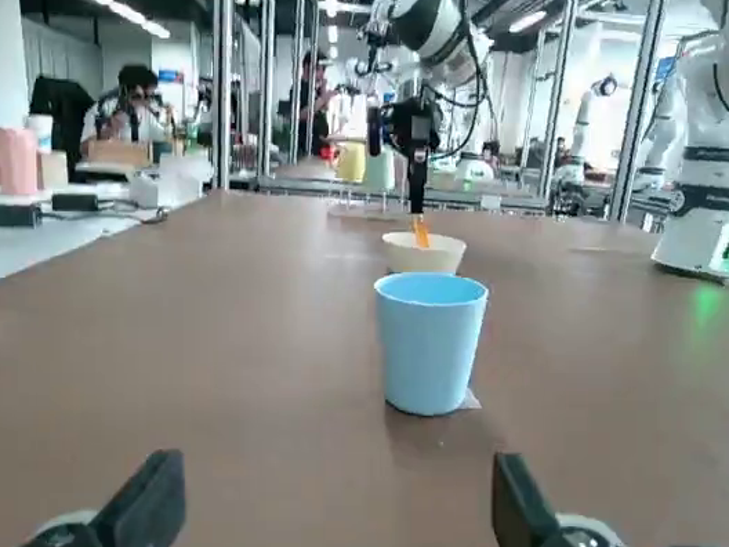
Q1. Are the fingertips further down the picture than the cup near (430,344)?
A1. Yes.

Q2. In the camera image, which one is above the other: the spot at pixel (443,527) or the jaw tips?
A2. The jaw tips.

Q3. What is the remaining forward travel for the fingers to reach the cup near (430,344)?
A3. 18.5 cm.

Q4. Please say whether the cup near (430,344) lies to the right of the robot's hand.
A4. Yes.

